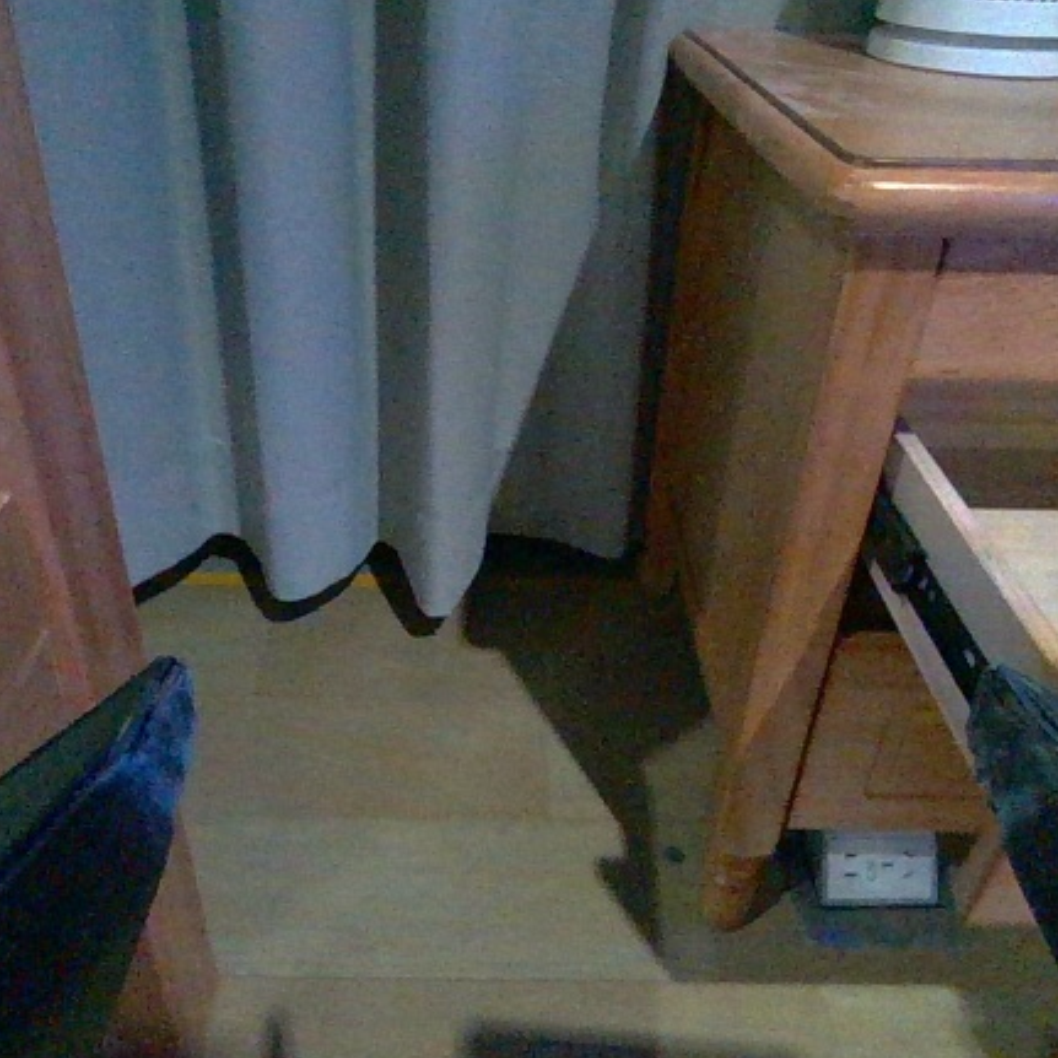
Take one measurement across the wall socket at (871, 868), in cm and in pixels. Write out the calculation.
Actual size ≈ 8.3 cm
Edges: (818, 868), (938, 868)
Size in pixels = 938 − 818 = 120 px
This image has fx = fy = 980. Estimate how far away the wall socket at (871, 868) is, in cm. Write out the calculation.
Depth = focal length × actual size / size in pixels = 980 × 8.3 / 120 = 67.8 cm
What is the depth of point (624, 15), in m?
0.69
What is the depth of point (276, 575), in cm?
88.4
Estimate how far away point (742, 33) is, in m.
0.67
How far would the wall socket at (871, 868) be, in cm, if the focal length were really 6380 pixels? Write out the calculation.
Depth = focal length × actual size / size in pixels = 6380 × 8.3 / 120 = 441.3 cm
